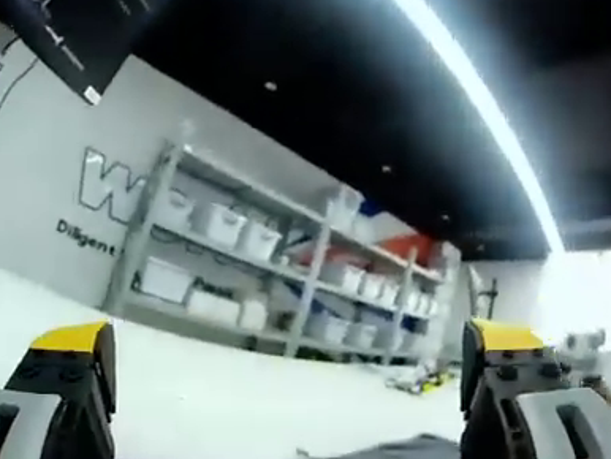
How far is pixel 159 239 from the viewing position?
242.4 cm

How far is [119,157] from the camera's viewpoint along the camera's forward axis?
2430 millimetres

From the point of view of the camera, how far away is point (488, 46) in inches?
73.69

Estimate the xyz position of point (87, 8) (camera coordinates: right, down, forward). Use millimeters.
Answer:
(-310, -302, 323)

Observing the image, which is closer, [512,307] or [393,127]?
[393,127]

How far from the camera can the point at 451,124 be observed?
2685mm

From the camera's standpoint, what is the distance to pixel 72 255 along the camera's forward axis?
2192 mm

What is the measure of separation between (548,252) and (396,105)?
4194 millimetres

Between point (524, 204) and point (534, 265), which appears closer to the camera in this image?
point (524, 204)

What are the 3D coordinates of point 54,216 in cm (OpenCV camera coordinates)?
(-193.8, -2.8, 208.2)

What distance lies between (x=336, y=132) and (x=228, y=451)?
2944 mm

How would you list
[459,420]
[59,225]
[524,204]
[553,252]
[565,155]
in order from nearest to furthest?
[459,420] → [59,225] → [565,155] → [524,204] → [553,252]

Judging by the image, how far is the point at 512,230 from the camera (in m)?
4.277

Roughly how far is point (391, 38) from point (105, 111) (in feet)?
7.724

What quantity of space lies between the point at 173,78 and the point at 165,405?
2.882 m

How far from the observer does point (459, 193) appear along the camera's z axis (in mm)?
3695

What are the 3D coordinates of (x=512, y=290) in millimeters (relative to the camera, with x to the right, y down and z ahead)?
(3537, 1171, 4934)

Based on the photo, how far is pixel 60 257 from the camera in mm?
2128

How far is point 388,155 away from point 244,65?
167.4 centimetres

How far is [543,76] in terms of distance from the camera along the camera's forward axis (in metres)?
1.928

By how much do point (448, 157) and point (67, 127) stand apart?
3.519 meters

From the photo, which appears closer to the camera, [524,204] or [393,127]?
[393,127]

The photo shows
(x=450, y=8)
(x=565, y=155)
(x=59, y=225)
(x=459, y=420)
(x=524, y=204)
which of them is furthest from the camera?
(x=524, y=204)
